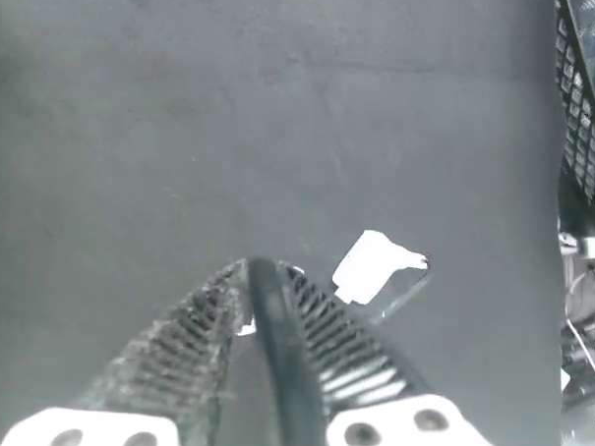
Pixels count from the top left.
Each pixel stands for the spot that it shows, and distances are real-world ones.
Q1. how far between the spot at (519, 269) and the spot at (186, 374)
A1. 39.2 cm

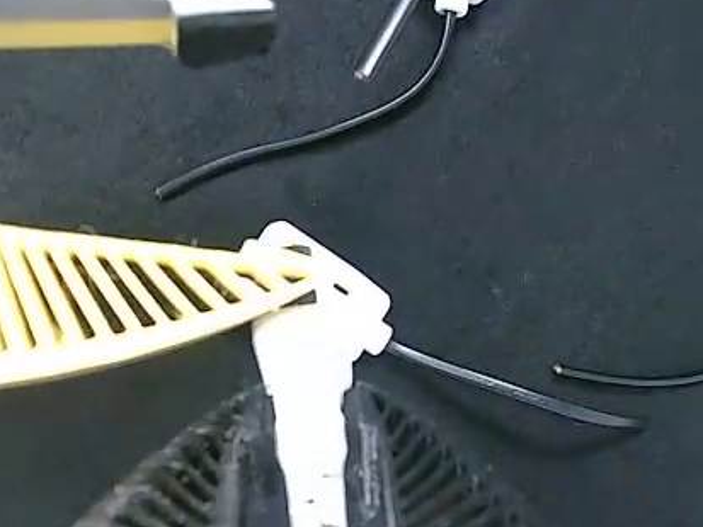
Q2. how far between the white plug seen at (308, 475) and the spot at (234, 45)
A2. 7.2 cm

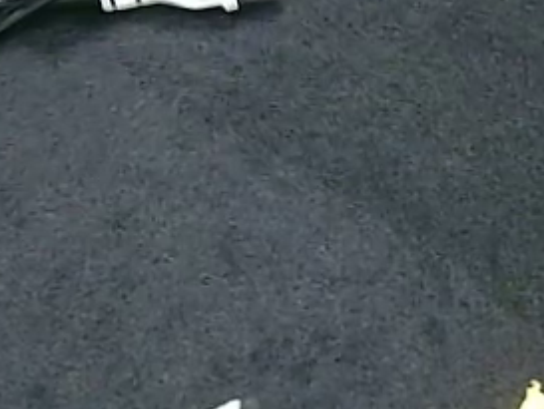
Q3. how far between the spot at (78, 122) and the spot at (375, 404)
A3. 10.6 cm

